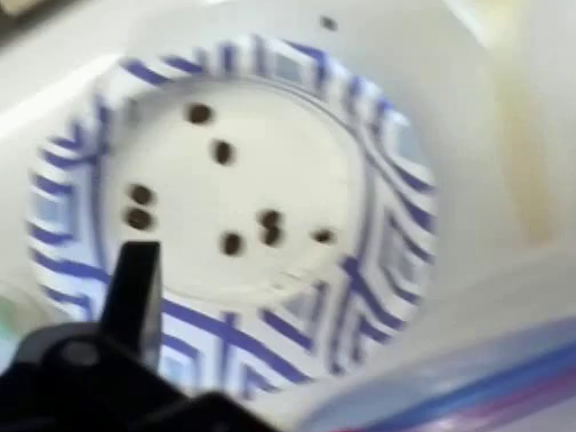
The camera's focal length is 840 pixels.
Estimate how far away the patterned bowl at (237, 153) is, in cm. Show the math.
True span ≈ 14.0 cm
Edge pixels: (81, 110), (407, 319)
Span in the image = √((407 − 81)² + (319 − 110)²) = 387 px
Distance = focal length × true span ÷ span in the image = 840 × 14.0 ÷ 387 = 30.4 cm
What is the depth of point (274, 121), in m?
0.324
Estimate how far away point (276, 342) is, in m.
0.339
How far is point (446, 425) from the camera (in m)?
0.353
